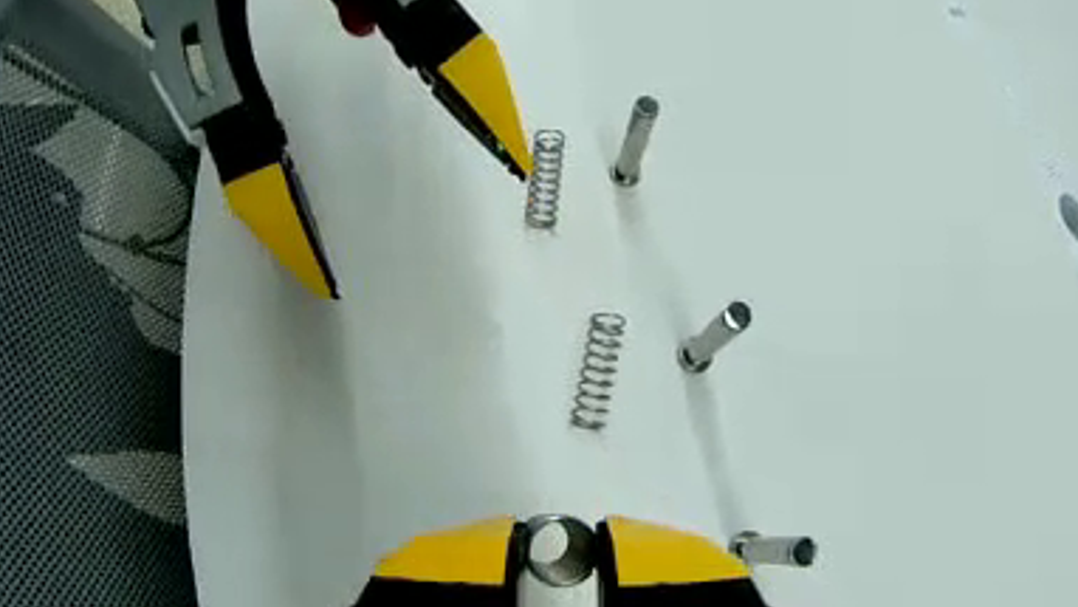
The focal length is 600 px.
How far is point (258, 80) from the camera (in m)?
0.173
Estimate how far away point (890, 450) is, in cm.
25.3
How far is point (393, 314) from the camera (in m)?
0.266
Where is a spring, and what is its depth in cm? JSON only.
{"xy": [596, 376], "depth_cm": 26.1}
